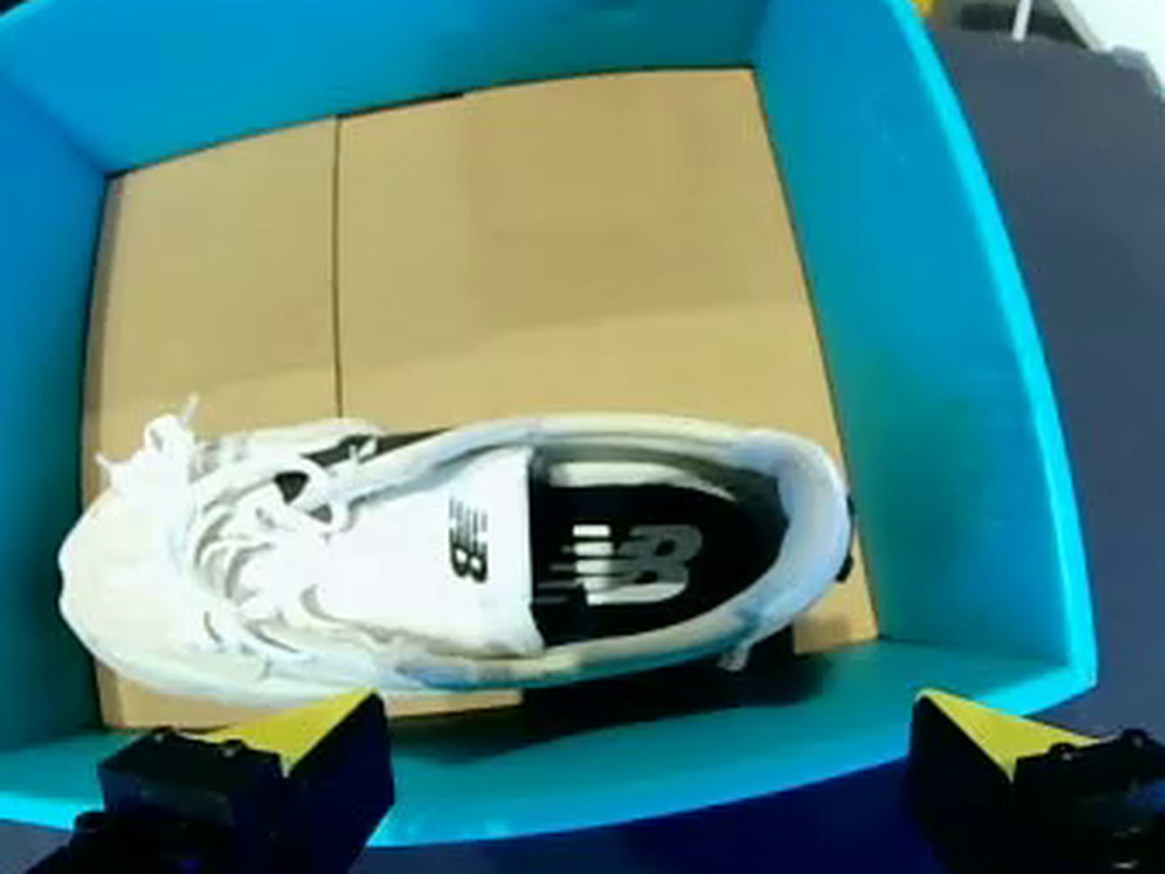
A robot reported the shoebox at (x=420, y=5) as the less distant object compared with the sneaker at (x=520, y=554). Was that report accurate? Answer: no
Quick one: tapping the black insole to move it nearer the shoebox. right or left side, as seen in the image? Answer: right
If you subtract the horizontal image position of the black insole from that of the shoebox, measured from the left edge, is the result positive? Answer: no
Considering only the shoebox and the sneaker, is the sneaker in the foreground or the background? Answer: the foreground
